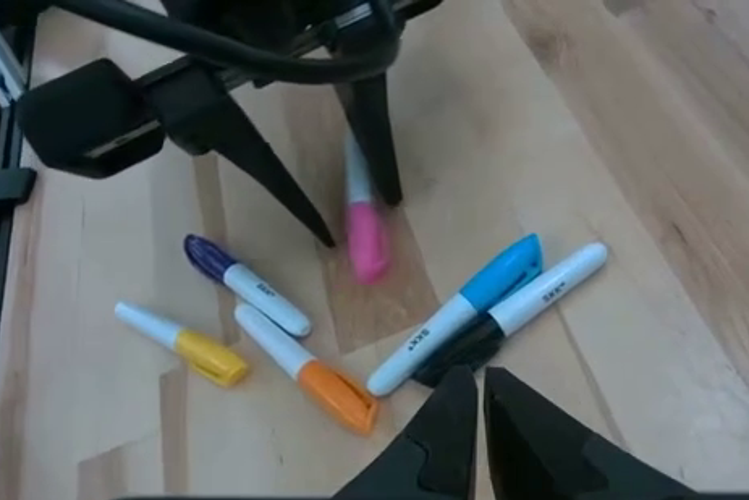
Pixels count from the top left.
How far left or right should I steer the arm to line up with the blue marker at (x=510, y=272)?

It's 2.1 centimetres to the right.

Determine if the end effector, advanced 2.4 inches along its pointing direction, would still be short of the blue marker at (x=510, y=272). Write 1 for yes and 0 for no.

1

